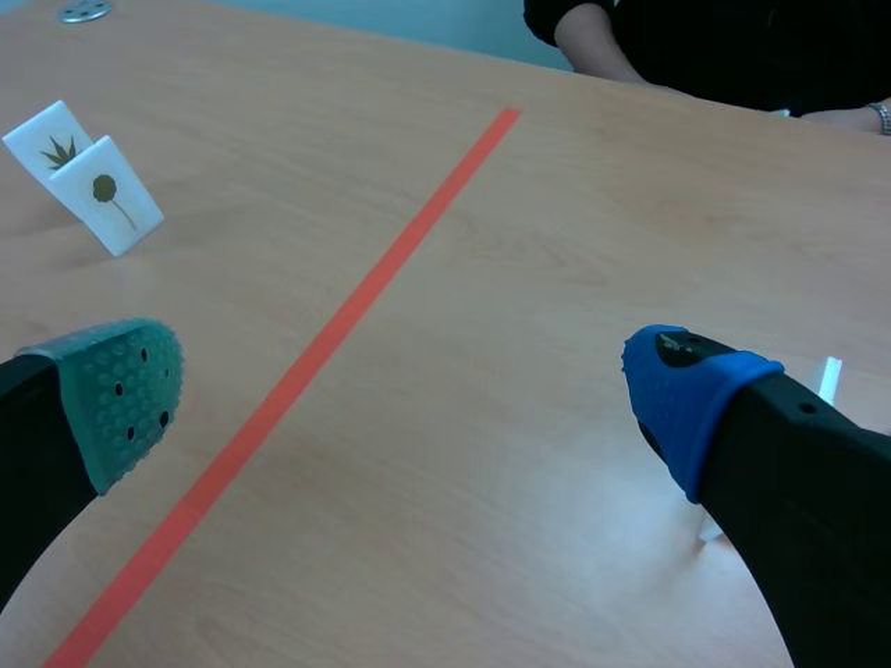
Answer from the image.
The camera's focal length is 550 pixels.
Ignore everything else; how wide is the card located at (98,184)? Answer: 5.7 centimeters.
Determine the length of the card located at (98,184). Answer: 8.6 centimeters.
